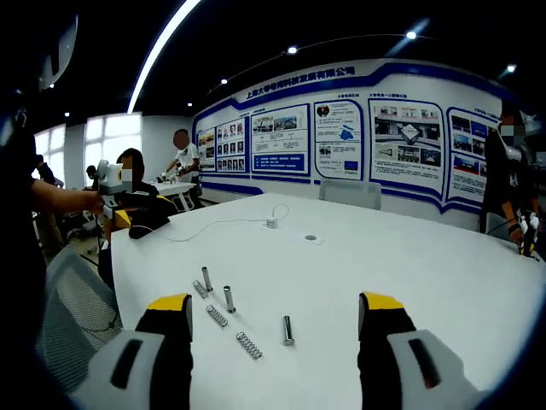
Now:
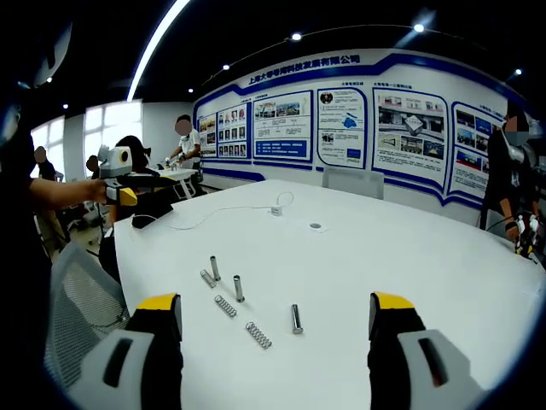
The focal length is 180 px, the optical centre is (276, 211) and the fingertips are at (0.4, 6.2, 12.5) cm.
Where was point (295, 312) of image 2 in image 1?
[287, 323]
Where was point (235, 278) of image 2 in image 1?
[226, 289]
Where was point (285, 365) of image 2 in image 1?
[275, 376]
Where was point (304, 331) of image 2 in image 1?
[296, 343]
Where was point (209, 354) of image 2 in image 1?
[199, 362]
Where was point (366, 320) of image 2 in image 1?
[355, 322]
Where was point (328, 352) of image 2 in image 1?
[320, 363]
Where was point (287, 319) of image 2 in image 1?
[278, 330]
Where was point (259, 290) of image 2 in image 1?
[251, 301]
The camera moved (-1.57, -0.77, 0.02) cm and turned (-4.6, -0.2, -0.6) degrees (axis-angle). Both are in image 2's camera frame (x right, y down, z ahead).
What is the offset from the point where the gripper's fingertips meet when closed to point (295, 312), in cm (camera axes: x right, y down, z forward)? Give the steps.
Match in image 1: (287, 323)
Lens distortion: too large to triangulate
Depth ≈ 27.3 cm
Right of the camera ≈ 3.3 cm
Down from the camera ≈ 17.3 cm
Offset = (right, down, depth) - fingertips = (3.3, 17.3, 27.3) - (0.4, 6.2, 12.5) = (2.9, 11.1, 14.8) cm
Would the fingertips close on that exact spot? no
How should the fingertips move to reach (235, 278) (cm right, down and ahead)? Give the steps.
Match in image 1: (226, 289)
Lens distortion: small
With the camera's turn undone = (226, 289) rotated by (4.6, 0.2, 0.6) degrees = (227, 272)
Parallax in x = 227 - 235 = -8 px, too small to triangulate
Depth ≈ 28.5 cm
Right of the camera ≈ -6.8 cm
Down from the camera ≈ 11.4 cm
Offset = (right, down, depth) - fingertips = (-6.8, 11.4, 28.5) - (0.4, 6.2, 12.5) = (-7.2, 5.2, 16.0) cm
Would the fingertips close on that exact spot? no
